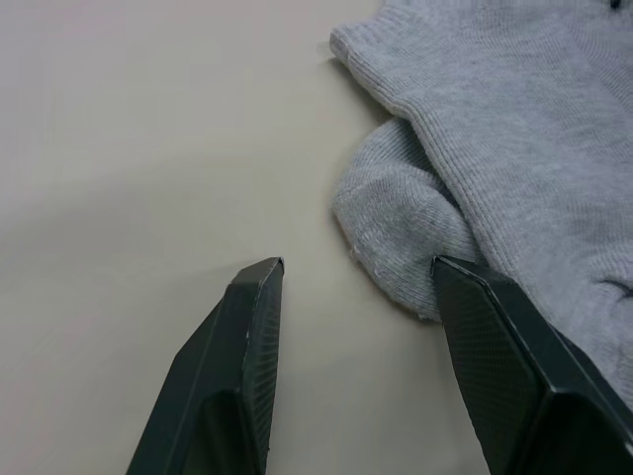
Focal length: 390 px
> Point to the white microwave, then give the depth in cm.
Can't see any white microwave
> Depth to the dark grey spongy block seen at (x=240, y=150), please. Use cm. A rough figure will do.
Not found
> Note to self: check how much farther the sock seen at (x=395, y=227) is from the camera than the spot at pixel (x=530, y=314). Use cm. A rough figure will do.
3
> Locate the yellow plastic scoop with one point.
Yellow plastic scoop not found
